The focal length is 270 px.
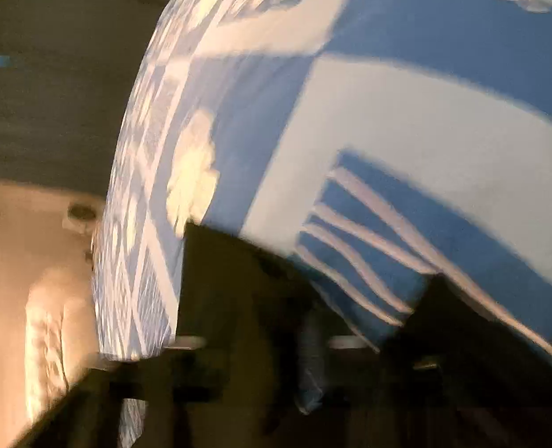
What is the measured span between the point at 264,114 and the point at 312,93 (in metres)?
0.034

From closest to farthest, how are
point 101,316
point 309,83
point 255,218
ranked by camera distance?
point 309,83
point 255,218
point 101,316

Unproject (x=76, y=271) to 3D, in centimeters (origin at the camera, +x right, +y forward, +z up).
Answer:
(-156.5, 170.1, -38.3)

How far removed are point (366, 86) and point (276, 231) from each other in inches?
2.75

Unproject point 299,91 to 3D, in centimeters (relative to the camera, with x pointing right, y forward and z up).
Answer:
(1.1, 11.0, 5.9)

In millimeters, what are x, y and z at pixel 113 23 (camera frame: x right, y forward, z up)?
(-1586, 1763, 1985)

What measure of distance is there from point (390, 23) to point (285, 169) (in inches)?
2.99

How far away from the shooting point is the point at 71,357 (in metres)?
1.164

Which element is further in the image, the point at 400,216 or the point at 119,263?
the point at 119,263

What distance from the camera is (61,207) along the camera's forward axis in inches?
96.57

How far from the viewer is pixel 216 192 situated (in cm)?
16.6

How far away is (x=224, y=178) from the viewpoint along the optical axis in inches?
6.28

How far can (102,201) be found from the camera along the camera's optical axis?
9.144 feet

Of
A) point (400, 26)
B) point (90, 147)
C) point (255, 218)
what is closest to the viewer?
point (400, 26)

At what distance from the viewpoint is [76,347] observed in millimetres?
1230

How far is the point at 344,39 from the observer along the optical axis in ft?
0.296

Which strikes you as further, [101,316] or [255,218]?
[101,316]

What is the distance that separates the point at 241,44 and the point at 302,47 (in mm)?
79

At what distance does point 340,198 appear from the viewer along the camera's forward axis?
91mm

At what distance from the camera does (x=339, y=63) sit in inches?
3.63

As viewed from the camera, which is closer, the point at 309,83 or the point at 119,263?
the point at 309,83

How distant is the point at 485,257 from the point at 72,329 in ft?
6.531

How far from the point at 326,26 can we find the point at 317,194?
7.9 centimetres
